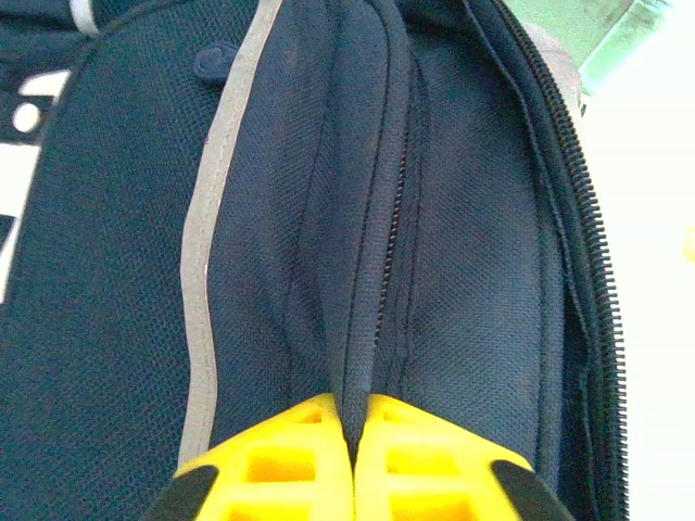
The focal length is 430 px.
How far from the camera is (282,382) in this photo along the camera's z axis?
109mm

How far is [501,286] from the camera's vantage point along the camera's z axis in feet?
0.317

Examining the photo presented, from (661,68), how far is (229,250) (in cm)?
38.5

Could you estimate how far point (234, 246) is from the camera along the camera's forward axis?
114 mm

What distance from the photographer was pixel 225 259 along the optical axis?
0.114m

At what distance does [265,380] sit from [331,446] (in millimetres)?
45

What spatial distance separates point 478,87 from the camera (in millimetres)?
111

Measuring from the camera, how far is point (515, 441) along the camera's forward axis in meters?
0.088

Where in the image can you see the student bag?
(110, 327)

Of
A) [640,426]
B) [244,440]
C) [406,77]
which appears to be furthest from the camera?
[640,426]

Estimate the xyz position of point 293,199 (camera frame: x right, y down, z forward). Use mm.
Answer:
(-14, -16, 112)

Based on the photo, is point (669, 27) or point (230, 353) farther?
point (669, 27)

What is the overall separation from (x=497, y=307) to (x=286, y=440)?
0.176 feet

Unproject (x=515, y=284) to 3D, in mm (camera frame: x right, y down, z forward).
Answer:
(38, 6, 96)

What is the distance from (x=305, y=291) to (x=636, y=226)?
1.040 ft

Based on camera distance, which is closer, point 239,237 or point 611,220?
point 239,237

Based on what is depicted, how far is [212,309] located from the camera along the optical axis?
11.4cm

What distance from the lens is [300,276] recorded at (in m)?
0.109
